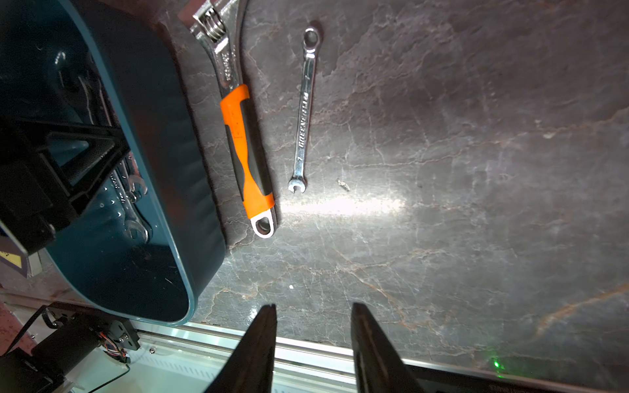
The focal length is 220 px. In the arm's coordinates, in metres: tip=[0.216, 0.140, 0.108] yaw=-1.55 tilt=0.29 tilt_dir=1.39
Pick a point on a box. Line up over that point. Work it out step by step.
Box: pixel (163, 135)
Where the gripper would land: (346, 209)
Error right in the image ≈ -0.124 m
Error up in the image ≈ 0.057 m
Image right, in the arm's axes = (cos(yaw), sin(yaw)) = (cos(-1.55), sin(-1.55)) = (0.021, -1.000)
Image up, in the arm's axes = (-sin(yaw), cos(yaw)) = (1.000, 0.021)
Move = error right × image right + error up × image up = -0.124 × (0.021, -1.000) + 0.057 × (1.000, 0.021) = (0.054, 0.125) m
Goal = tip + move = (0.216, 0.140) + (0.054, 0.125) = (0.270, 0.265) m
Length of the move = √(0.054² + 0.125²) = 0.136 m
Lined up already (within 0.02 m)? 0.136 ≥ 0.02, so no
